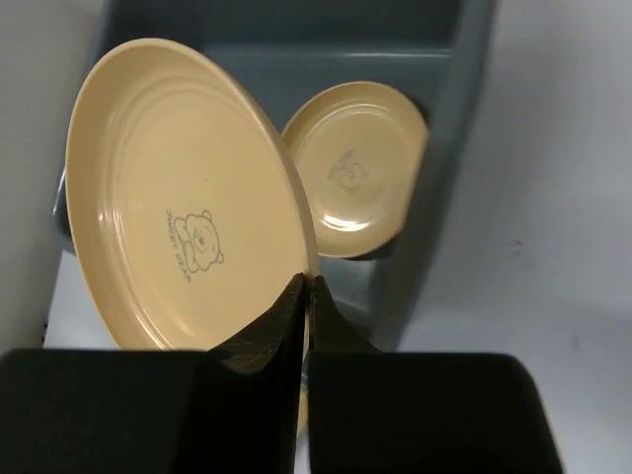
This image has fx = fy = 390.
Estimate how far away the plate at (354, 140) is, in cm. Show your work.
Physical span ≈ 18.3 cm
Opposite edges: (339, 84), (389, 240)
Apparent span = sqrt((389 - 339)^2 + (240 - 84)^2) = 164 px
Distance = focal length * physical span / apparent span = 390 * 18.3 / 164 = 43.5 cm
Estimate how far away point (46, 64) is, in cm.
74.1
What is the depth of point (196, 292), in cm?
22.9
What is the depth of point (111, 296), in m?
0.253
